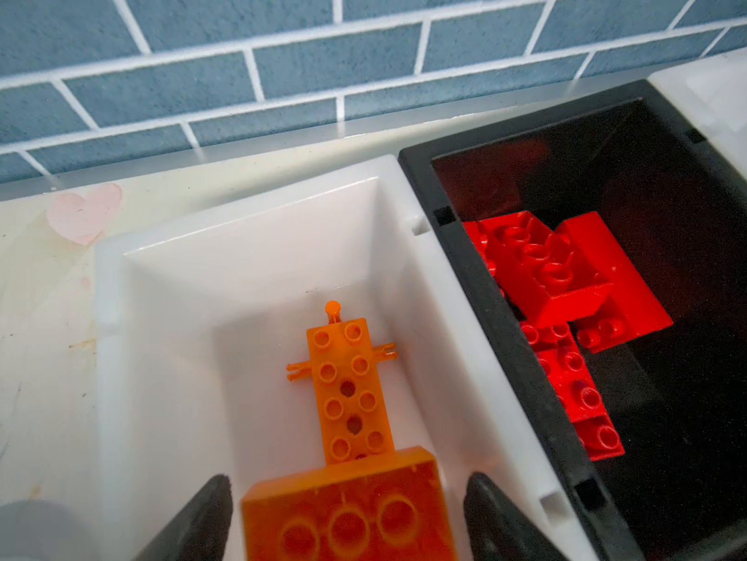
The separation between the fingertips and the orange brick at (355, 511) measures 1.6 cm.
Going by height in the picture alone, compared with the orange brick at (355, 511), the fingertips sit higher.
